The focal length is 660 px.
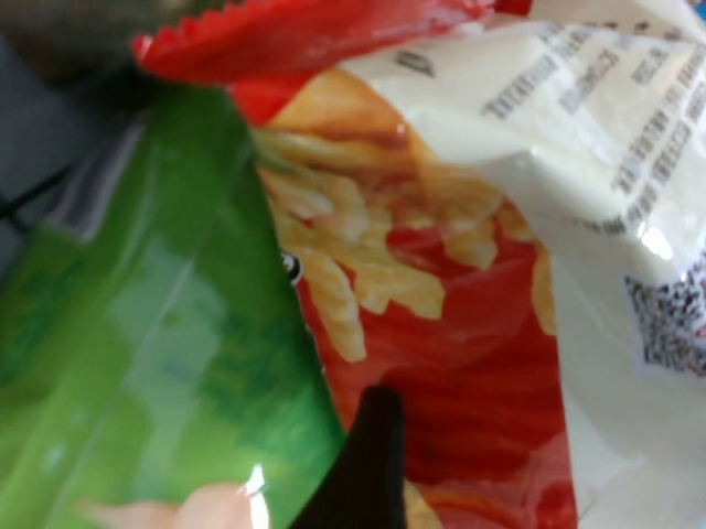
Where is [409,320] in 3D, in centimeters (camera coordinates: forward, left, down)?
(10.1, -0.9, 0.7)

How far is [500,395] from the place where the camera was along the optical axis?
0.102 metres

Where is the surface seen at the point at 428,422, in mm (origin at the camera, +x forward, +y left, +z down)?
(112, -13, 25)

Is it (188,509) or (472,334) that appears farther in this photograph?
(188,509)

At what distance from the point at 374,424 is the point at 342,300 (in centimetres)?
2.0

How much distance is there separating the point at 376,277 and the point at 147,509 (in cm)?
7.5

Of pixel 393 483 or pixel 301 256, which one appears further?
pixel 301 256

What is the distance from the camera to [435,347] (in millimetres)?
102

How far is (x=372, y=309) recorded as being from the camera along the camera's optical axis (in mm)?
103

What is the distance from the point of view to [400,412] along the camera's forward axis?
0.332 feet

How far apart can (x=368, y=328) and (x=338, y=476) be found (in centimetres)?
2.9

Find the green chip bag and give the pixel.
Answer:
(145, 332)

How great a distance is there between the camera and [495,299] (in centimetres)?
9.3

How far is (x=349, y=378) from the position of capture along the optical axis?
4.64 inches

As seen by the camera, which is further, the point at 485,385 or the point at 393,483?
the point at 485,385

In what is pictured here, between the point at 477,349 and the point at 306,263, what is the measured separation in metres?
0.029

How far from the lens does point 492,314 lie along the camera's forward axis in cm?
9.4

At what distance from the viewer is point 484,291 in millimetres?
93
